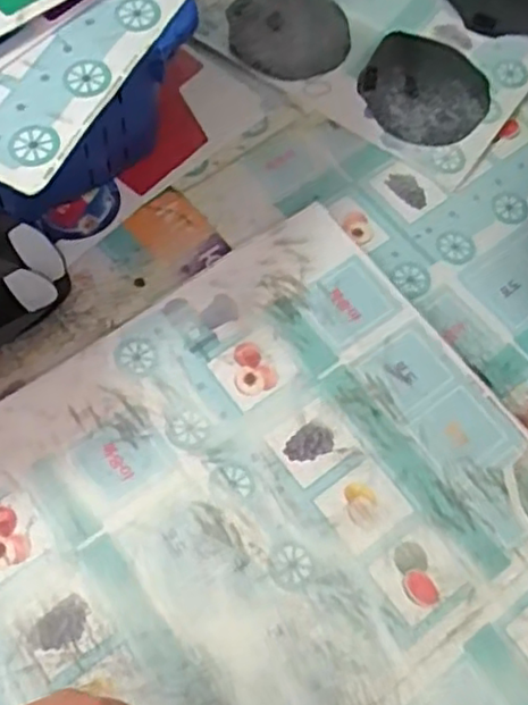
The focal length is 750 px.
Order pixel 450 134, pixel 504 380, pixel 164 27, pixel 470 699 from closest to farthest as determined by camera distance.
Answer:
pixel 470 699, pixel 164 27, pixel 504 380, pixel 450 134

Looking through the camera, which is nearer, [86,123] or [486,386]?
[86,123]

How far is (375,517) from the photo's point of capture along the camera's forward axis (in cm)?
65.3

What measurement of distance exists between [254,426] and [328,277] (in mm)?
170

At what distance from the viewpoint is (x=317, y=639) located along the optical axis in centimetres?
60.9

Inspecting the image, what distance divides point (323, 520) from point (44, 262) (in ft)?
1.192

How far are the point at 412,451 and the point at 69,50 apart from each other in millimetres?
460

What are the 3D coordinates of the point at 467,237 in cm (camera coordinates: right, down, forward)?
(21.2, -12.0, 79.3)

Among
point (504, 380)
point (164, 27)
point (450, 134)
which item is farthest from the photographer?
point (450, 134)

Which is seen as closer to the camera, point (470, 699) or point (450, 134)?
point (470, 699)

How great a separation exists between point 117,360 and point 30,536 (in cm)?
17.5

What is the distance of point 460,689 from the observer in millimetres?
600

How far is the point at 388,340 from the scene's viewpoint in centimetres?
72.0

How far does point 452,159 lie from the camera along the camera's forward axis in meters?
0.835

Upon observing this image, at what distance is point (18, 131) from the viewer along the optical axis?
1.963ft

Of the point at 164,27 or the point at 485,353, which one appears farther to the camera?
the point at 485,353

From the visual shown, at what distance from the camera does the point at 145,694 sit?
579 millimetres

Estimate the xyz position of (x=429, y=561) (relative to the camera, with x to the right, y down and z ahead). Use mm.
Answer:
(140, 177, 641)

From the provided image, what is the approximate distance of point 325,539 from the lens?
0.644 metres

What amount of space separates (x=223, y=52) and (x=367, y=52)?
17.2cm

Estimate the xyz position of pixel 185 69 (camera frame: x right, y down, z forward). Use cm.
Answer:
(-8.9, -31.9, 84.6)

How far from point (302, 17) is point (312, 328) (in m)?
0.426

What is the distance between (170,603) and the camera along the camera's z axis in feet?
2.008
